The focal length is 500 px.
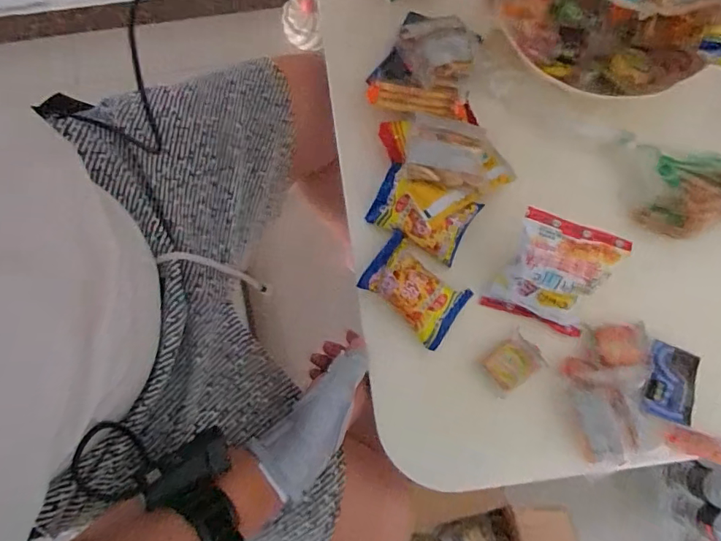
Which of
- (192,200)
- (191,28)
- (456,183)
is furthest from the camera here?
(191,28)

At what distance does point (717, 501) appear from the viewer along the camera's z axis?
80.7 centimetres

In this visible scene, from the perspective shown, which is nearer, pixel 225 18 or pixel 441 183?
pixel 441 183

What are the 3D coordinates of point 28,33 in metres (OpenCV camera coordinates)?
(-0.744, -0.531, 1.118)

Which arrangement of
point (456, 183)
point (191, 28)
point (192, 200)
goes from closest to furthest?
point (456, 183) → point (192, 200) → point (191, 28)

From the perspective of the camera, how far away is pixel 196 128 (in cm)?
54.6

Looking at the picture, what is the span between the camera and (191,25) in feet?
3.680

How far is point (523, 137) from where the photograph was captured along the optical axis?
0.556 metres

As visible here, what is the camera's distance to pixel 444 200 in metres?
0.483

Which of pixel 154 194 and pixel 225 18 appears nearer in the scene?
pixel 154 194

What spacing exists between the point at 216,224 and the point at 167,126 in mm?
116

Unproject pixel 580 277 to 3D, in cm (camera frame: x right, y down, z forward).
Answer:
(20.4, 0.6, 46.3)

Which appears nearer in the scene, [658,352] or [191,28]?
[658,352]

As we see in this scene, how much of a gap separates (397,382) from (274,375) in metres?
0.144

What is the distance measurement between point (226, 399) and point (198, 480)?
85mm

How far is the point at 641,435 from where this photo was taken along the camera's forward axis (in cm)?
45.6

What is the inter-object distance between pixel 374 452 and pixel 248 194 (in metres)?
0.339

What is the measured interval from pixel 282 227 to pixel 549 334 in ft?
2.064

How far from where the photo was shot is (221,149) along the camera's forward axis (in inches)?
21.80

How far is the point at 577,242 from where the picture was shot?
460 mm

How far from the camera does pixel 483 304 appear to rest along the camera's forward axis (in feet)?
1.696

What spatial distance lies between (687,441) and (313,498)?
364 millimetres

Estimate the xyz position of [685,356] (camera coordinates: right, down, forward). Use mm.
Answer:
(325, 86, 499)
